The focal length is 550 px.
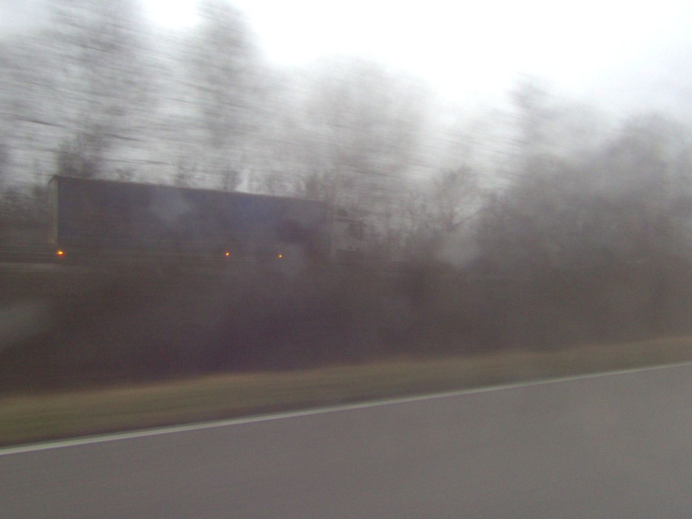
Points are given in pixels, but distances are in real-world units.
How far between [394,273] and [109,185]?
21.4 feet

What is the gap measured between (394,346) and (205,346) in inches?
171

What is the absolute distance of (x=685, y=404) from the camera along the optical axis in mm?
6880

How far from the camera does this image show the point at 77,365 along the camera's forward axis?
29.4 ft

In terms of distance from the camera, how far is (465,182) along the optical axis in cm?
1418

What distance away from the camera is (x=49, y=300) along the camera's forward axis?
323 inches

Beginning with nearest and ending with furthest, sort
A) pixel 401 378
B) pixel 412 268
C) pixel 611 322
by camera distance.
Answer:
pixel 401 378 → pixel 412 268 → pixel 611 322

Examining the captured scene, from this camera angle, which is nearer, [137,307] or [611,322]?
[137,307]

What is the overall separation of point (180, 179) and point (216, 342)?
3.63 metres

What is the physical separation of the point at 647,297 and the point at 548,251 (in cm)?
507

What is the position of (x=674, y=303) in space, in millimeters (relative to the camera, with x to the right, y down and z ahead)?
(11110, 1471, 19875)

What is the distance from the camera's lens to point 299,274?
10966 millimetres

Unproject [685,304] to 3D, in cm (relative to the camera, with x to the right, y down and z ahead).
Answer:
(1174, 153, 2038)

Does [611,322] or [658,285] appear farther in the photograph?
[658,285]

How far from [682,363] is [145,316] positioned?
969 cm

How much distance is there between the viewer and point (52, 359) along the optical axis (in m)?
8.25

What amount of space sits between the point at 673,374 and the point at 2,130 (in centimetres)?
1138

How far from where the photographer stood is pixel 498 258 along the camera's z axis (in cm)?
1681

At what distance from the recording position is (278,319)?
33.9 ft

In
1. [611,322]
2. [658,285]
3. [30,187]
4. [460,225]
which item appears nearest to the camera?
[30,187]

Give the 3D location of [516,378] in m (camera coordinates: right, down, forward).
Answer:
(2.42, 1.64, 8.09)

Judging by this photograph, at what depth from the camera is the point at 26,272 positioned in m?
8.32

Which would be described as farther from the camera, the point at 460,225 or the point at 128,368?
the point at 460,225
